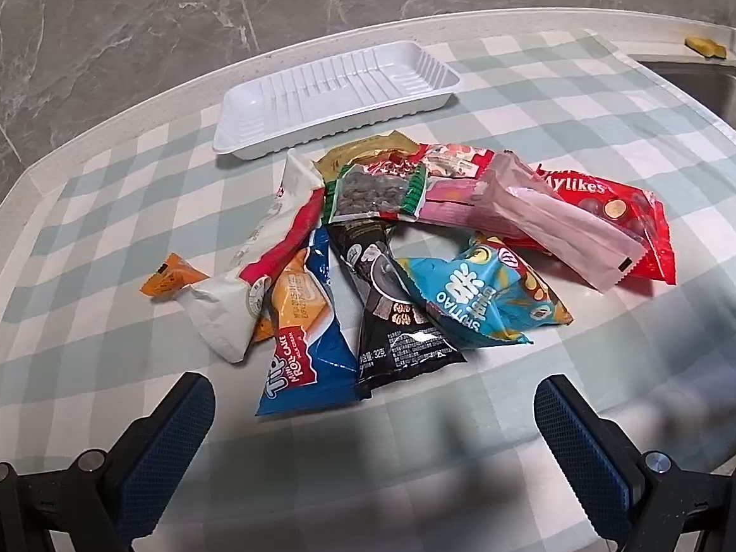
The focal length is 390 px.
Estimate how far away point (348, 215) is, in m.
0.27
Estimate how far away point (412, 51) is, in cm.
48.4
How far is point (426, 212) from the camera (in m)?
0.26
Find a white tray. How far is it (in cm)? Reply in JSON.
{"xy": [285, 108], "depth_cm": 46.8}
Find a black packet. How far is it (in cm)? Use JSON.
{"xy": [401, 345], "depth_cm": 18.8}
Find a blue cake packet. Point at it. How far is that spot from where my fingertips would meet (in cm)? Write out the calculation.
Where the fingertips would meet: at (373, 370), depth ≈ 13.1 cm
Blue cake packet: at (485, 297), depth ≈ 17.2 cm
Forward = object depth - fingertip depth = 17.2 - 13.1 = 4.1 cm
Right of the fingertips ≈ 5.1 cm
Down from the fingertips ≈ -2.2 cm
Straight-line distance = sqrt(forward^2 + right^2 + down^2) = sqrt(4.1^2 + 5.1^2 + (-2.2)^2) = 6.9 cm
